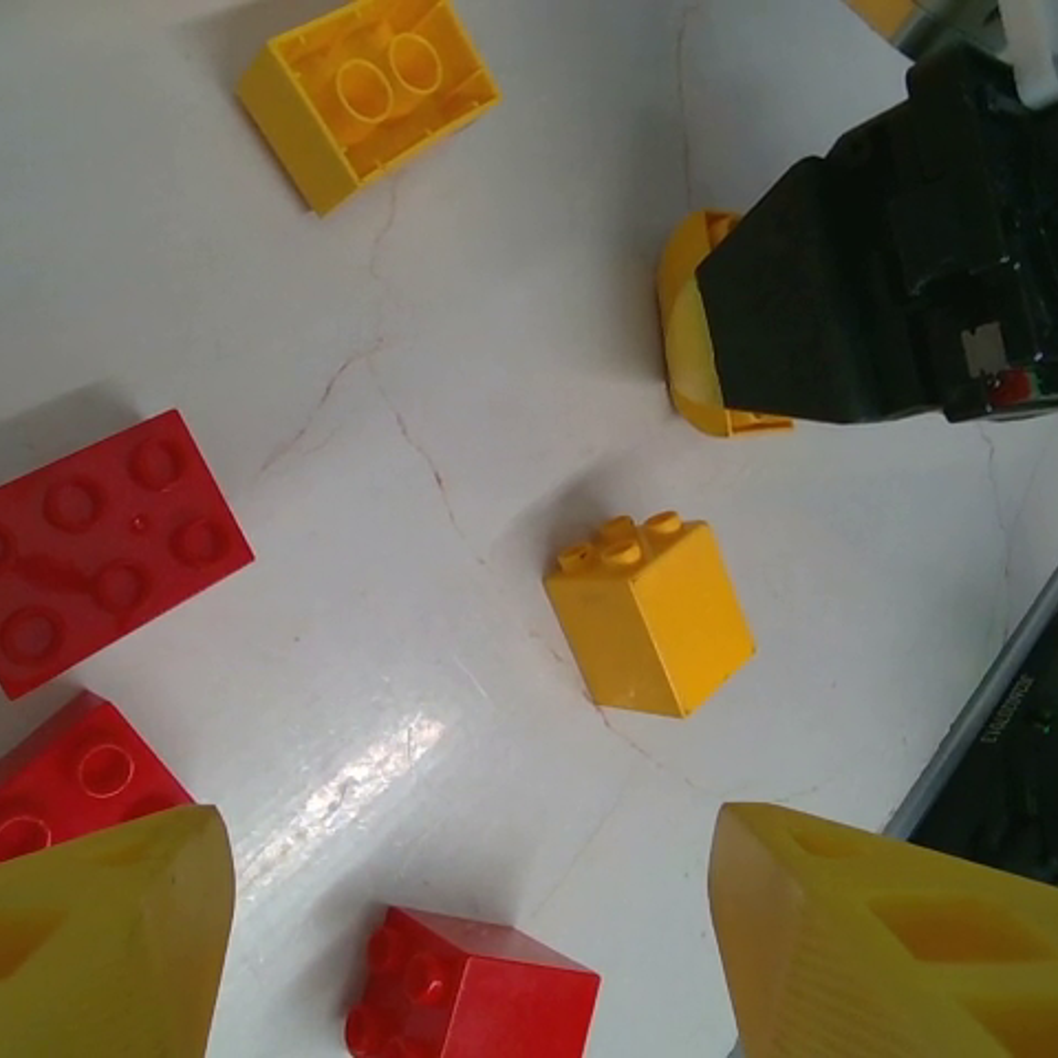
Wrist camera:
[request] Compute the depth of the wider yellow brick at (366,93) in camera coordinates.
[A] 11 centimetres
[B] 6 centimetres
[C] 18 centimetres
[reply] C
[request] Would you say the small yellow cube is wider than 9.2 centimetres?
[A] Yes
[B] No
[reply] B
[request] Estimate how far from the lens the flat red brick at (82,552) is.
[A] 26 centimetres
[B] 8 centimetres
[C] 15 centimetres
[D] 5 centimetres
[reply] C
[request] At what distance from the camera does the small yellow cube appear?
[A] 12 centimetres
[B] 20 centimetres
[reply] B
